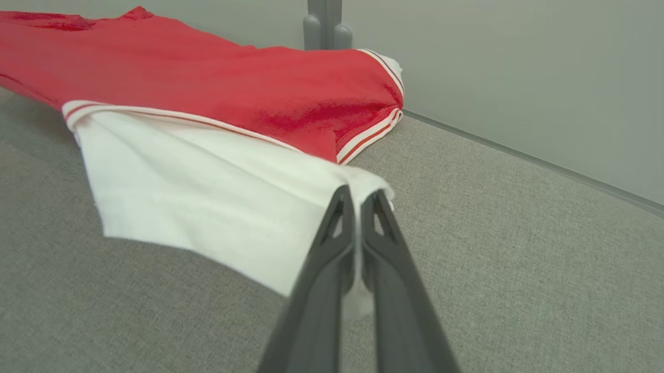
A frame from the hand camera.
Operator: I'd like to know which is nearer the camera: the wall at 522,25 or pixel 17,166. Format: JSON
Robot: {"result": "pixel 17,166"}
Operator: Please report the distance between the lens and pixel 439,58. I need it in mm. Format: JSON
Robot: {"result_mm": 596}
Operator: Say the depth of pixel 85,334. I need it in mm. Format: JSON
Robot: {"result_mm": 242}
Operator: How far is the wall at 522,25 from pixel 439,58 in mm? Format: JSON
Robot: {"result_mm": 146}
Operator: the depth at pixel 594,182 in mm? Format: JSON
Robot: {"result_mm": 633}
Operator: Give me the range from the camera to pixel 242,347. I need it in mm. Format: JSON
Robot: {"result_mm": 239}
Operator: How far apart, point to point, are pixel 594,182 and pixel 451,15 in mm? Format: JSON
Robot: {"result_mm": 438}
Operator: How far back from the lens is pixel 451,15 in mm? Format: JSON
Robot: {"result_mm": 526}
